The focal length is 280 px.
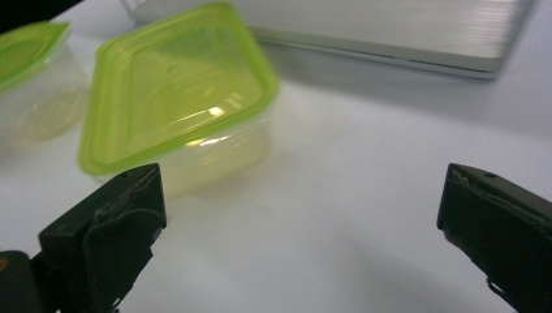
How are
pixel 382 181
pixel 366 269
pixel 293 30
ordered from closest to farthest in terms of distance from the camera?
pixel 366 269 < pixel 382 181 < pixel 293 30

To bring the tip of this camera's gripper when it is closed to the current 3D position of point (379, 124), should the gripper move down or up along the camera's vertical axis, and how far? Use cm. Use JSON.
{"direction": "up", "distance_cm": 2.6}

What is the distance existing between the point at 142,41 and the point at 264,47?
0.338ft

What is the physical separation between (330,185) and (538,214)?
0.102m

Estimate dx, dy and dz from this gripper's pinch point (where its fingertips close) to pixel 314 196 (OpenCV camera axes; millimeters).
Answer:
(13, 16, 45)

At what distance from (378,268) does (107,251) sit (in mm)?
111

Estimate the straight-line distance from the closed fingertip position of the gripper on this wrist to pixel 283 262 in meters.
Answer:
0.054

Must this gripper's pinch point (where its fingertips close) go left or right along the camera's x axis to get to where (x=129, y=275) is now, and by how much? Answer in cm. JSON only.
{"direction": "left", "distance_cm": 4.5}

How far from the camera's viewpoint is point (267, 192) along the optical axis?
6.52 inches

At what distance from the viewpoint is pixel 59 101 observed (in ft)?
0.925

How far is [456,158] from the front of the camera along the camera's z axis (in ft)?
0.498

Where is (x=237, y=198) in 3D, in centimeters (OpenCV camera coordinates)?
(-2.2, 2.5, 16.7)

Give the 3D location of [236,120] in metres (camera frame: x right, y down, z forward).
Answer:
(-0.019, -0.017, 0.135)

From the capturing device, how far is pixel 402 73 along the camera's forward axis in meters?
0.199

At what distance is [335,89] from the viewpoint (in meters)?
0.205

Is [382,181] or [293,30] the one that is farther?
[293,30]

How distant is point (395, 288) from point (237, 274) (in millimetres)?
73

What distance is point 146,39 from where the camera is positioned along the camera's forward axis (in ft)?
0.750

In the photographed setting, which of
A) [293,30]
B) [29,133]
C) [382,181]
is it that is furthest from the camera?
[29,133]

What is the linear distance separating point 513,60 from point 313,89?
13.1 centimetres

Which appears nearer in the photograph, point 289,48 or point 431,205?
point 431,205

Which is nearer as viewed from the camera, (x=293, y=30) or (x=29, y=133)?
(x=293, y=30)

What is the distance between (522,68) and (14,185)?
1.211 ft

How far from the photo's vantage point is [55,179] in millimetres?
214

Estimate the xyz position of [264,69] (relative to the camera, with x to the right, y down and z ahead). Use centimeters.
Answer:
(-0.6, -4.9, 15.9)

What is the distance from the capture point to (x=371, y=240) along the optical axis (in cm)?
13.6

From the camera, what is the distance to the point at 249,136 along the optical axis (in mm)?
196
